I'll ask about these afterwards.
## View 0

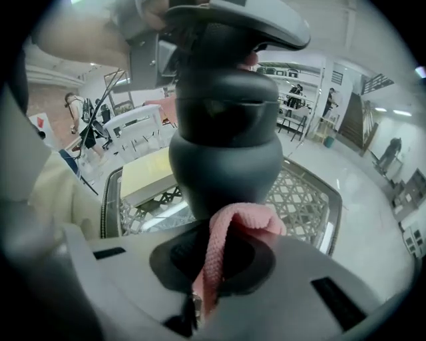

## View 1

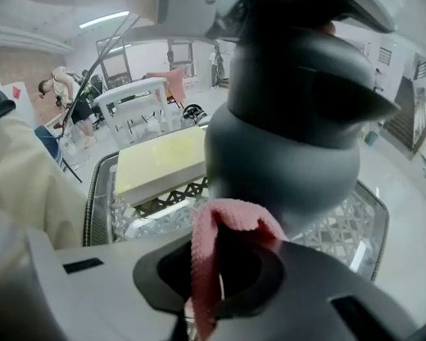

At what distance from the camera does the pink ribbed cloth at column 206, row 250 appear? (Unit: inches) Roughly 3.8 inches.
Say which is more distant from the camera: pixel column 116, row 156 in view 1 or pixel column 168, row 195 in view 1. Pixel column 116, row 156 in view 1.
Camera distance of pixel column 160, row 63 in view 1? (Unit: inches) Roughly 137.7 inches.
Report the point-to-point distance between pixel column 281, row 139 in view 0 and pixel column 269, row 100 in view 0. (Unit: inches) Roughly 93.3 inches.
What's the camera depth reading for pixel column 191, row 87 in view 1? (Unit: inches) Roughly 169.5 inches.
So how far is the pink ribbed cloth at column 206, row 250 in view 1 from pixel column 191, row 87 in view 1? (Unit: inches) Roughly 215.0 inches.
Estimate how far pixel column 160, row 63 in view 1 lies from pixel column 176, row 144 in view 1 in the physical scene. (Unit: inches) Roughly 212.9 inches.
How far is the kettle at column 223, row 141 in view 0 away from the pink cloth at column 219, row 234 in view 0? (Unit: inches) Roughly 3.5 inches.
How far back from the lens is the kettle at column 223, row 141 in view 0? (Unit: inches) Roughly 3.9 inches.
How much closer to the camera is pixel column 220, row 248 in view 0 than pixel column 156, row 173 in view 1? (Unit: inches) 5.1 inches.
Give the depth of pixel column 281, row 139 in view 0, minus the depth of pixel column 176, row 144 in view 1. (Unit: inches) 65.0 inches.
